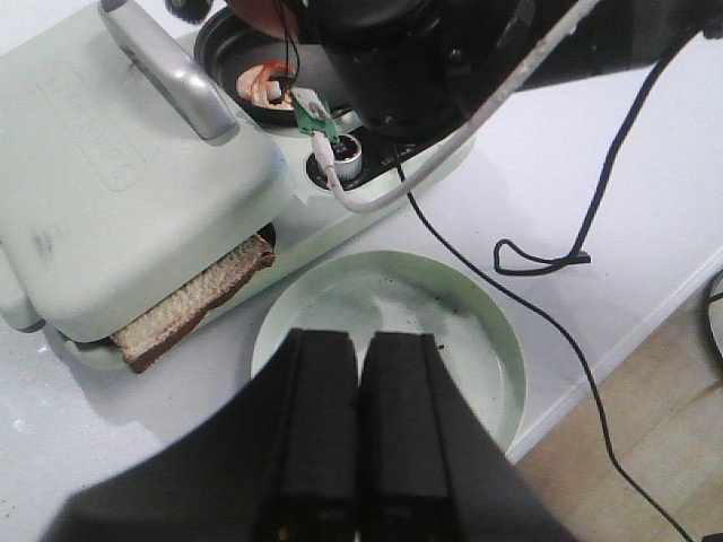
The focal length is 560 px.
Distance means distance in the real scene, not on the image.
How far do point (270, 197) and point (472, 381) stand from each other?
193 mm

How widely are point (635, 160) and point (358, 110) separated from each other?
1.247 ft

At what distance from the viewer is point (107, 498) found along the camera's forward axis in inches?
2.40

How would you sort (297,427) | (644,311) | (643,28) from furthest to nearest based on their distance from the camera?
1. (644,311)
2. (643,28)
3. (297,427)

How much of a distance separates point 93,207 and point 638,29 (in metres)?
0.289

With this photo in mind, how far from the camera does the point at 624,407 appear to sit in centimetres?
117.1

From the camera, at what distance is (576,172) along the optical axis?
518mm

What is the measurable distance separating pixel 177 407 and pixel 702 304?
1.314 metres

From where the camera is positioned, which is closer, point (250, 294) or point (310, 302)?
point (250, 294)

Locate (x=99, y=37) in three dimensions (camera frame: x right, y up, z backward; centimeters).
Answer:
(-18.9, 15.2, -40.6)

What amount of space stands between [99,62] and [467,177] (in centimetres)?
31.0

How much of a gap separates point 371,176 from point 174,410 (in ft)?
0.705

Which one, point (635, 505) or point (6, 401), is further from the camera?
point (635, 505)

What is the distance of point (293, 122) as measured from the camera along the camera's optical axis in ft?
1.457

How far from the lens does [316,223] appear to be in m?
0.399

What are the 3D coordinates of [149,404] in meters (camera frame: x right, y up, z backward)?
(-0.143, -0.105, -0.377)

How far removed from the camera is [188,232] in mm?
315

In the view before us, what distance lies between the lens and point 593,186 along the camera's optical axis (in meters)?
0.509

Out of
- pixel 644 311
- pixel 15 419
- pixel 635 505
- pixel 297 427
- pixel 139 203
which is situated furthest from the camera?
pixel 635 505

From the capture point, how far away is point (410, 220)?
1.573 feet

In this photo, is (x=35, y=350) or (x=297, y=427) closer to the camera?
(x=297, y=427)

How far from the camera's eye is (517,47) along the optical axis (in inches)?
8.21

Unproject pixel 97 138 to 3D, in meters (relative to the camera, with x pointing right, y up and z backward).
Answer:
(-0.167, 0.069, -0.353)
